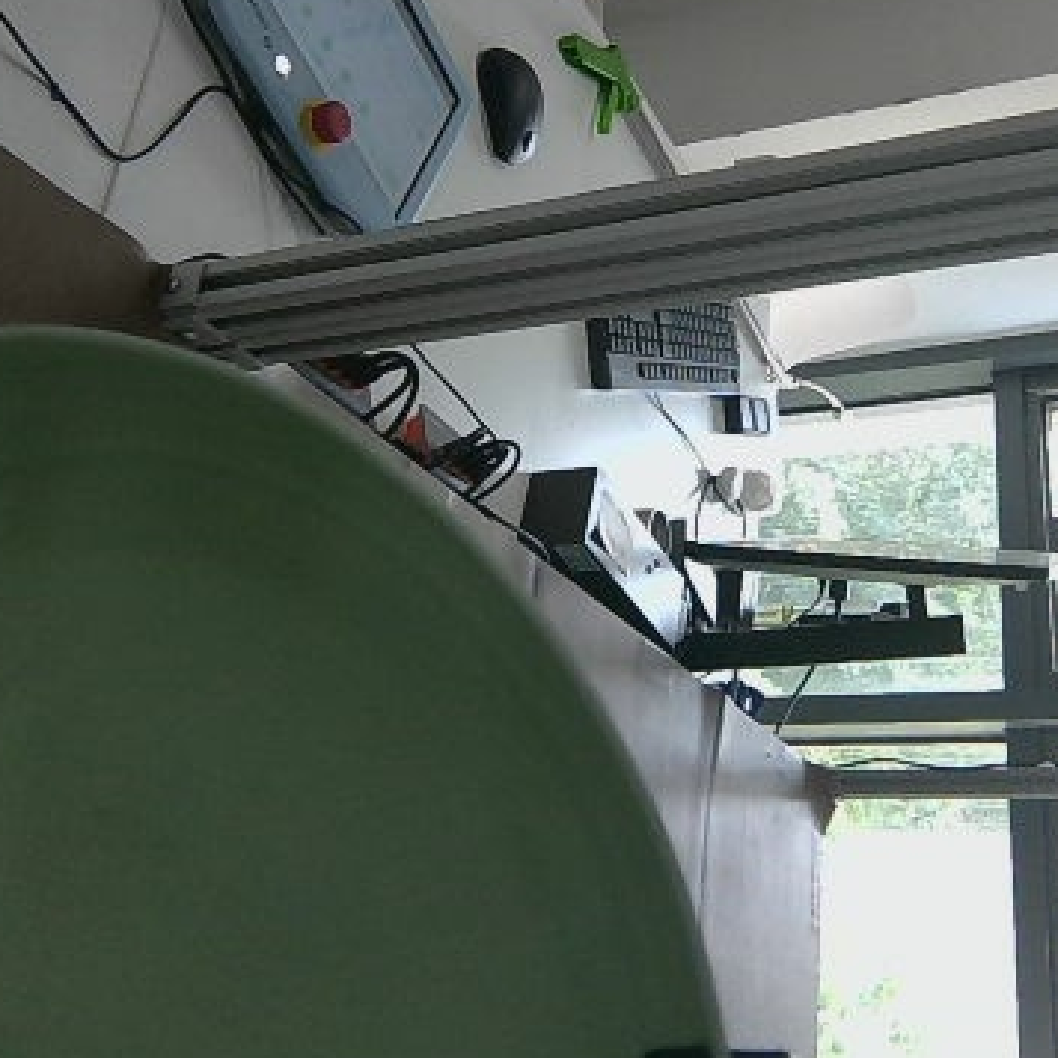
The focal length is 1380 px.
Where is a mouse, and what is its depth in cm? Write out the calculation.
Position in the image: (506, 78)
Edges: (503, 48), (523, 162)
Size in pixels = √((523 − 503)² + (162 − 48)²) = 116 px
True size ≈ 10.5 cm
Depth = focal length × true size / size in pixels = 1380 × 10.5 / 116 = 124.9 cm
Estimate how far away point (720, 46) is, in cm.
265.7
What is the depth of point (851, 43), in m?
2.54
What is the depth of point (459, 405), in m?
1.16
